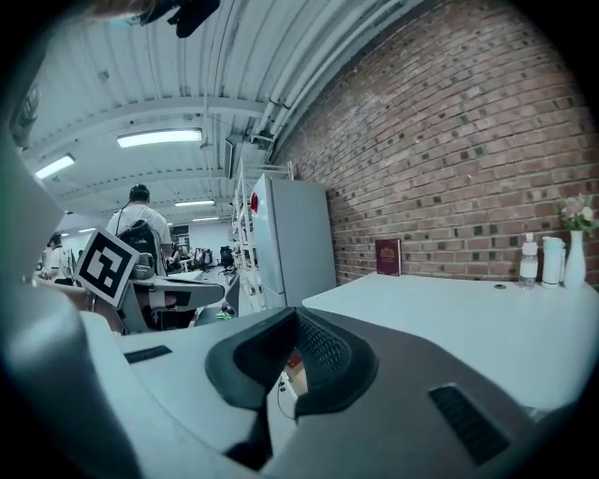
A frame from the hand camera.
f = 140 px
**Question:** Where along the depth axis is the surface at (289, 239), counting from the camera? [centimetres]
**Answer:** 100.9 cm

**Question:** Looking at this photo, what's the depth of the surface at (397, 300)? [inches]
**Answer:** 19.5 in

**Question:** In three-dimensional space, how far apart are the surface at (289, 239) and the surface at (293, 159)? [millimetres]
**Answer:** 1299 mm

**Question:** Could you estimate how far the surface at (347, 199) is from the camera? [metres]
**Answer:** 1.083 m

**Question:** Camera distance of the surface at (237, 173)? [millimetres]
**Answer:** 2809 mm

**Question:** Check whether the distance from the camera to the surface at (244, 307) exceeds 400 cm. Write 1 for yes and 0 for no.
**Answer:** 0

